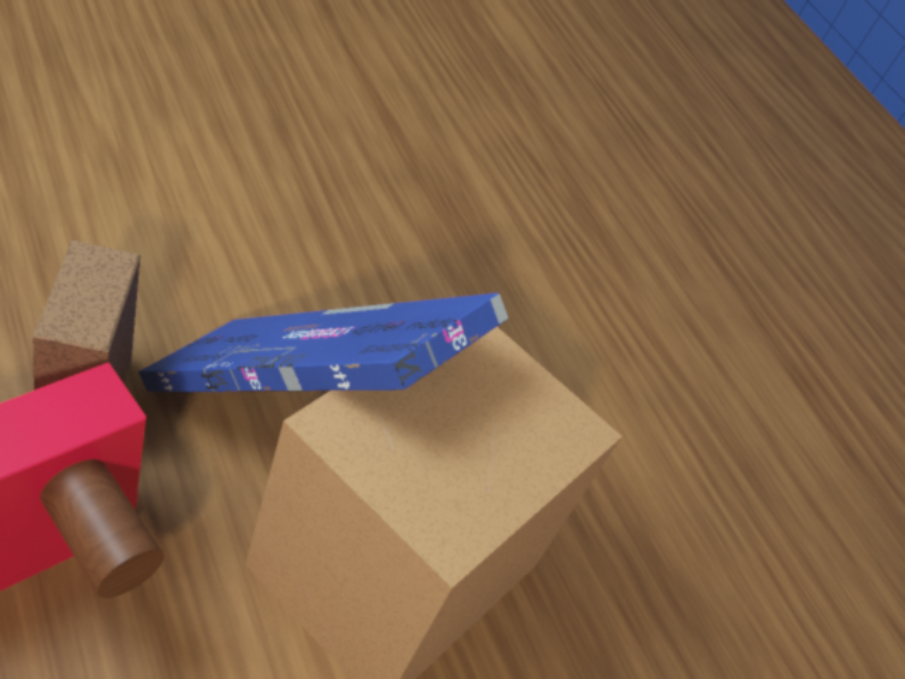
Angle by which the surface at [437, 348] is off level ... 42 deg
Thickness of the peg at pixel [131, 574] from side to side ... 0.9 in
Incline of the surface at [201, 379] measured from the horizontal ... 90 deg
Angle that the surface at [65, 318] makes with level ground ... 0 deg
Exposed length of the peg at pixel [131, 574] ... 1.5 in
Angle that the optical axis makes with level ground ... 46 deg
